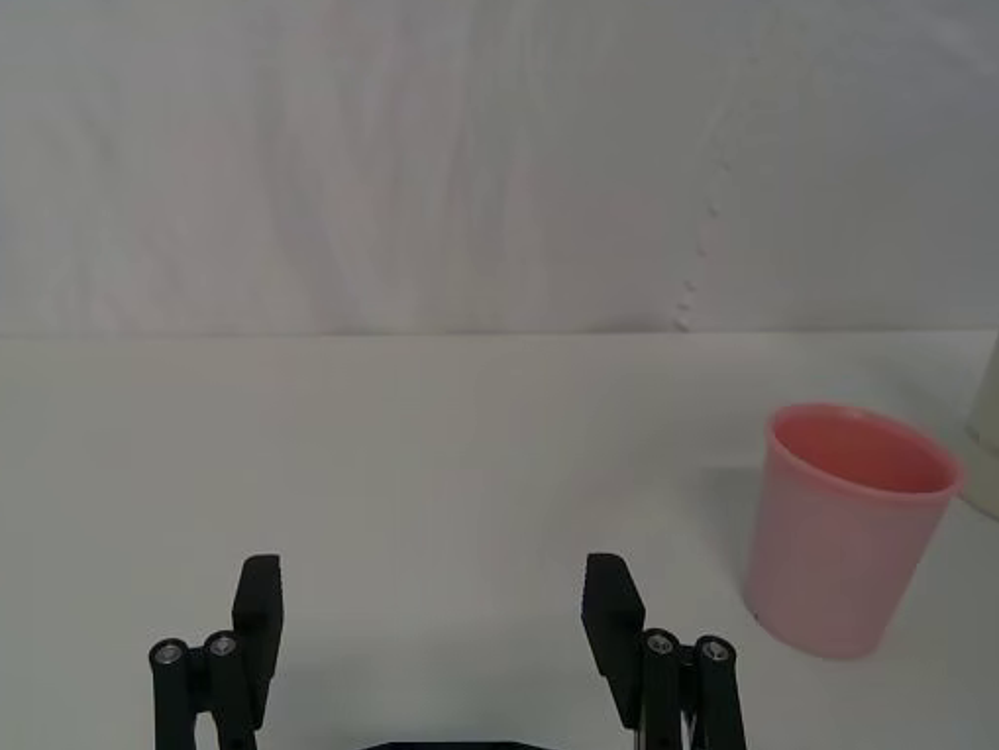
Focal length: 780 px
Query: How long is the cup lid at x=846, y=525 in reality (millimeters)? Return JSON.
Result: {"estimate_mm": 106}
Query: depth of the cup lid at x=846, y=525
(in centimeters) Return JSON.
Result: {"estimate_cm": 29.9}
